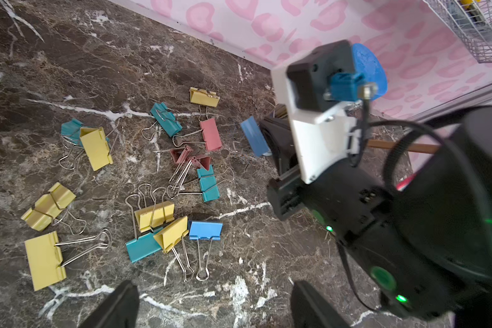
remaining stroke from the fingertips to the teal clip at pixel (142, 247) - 143mm
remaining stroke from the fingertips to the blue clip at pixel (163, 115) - 274mm
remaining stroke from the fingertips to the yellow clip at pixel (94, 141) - 182mm
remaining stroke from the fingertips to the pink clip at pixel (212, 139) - 284mm
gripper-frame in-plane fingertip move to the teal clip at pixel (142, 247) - Left 94mm, down 120mm
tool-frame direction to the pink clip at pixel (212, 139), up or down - Down
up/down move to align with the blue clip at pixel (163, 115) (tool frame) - Up 10mm
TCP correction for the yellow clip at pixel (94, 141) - Left 146mm, up 1mm
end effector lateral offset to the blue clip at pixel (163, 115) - Left 80mm
